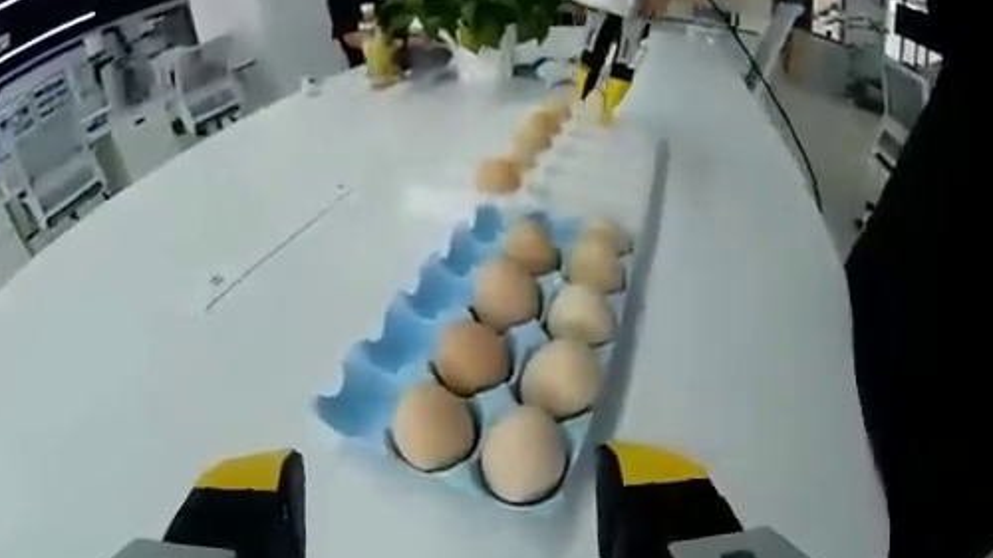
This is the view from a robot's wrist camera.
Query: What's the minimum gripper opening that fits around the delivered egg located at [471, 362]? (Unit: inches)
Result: about 1.6 inches
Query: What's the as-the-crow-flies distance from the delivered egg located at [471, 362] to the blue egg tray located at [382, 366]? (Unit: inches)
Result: about 2.4 inches
